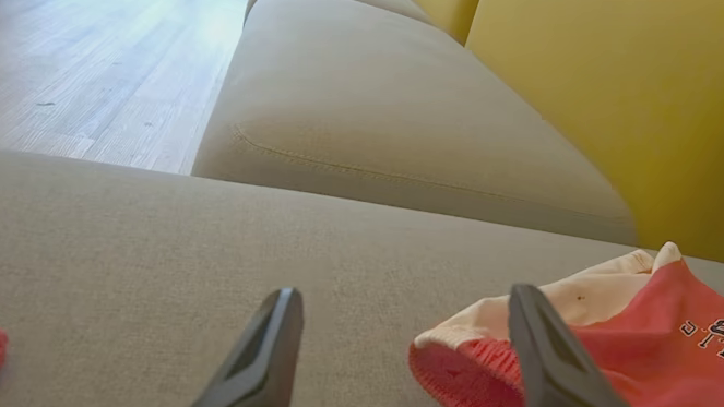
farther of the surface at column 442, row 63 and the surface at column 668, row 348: The surface at column 442, row 63.
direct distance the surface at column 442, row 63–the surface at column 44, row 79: 41.5 inches.
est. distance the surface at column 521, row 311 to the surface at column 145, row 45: 81.9 inches.
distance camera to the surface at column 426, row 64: 40.9 inches.
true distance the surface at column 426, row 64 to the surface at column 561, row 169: 16.2 inches.
